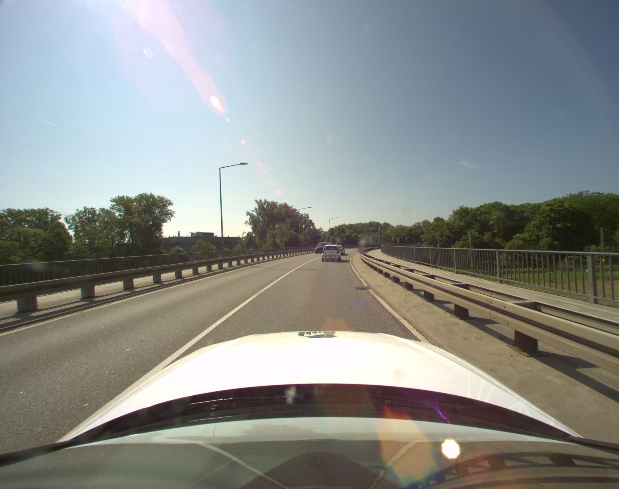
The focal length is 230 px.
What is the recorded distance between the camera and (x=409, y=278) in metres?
5.88

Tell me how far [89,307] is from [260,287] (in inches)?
171

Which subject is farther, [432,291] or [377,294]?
[377,294]

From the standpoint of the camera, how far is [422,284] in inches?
201

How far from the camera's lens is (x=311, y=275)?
11069 mm

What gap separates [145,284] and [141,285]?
20 centimetres

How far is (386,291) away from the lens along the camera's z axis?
685 centimetres

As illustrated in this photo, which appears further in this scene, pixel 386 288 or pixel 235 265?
pixel 235 265

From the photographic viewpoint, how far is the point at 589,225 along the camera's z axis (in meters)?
73.4

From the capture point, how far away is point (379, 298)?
19.9ft

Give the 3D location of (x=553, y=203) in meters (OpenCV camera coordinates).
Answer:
(80.52, -13.19, 77.75)

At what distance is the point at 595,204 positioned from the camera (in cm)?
7904

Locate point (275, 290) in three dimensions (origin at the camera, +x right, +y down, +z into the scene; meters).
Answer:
(-1.27, 1.54, 7.60)

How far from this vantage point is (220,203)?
20.8 meters

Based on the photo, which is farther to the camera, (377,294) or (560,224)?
(560,224)

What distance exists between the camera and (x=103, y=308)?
18.8ft

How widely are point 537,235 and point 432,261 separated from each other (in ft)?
316

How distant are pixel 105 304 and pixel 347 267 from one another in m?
11.7

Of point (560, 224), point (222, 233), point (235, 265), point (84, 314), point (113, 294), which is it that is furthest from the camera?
point (560, 224)

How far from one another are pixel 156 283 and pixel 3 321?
4370 millimetres

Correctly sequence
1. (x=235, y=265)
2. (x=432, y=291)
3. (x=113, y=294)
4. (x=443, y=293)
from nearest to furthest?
(x=443, y=293), (x=432, y=291), (x=113, y=294), (x=235, y=265)

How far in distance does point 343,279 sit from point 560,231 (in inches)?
4152

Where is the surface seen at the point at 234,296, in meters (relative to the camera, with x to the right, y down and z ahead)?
(-2.38, 1.57, 6.92)
